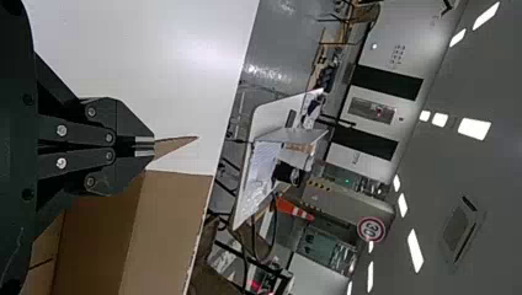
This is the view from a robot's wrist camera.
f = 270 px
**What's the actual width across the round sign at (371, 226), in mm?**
444 millimetres

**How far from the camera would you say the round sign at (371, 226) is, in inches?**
180.7 inches

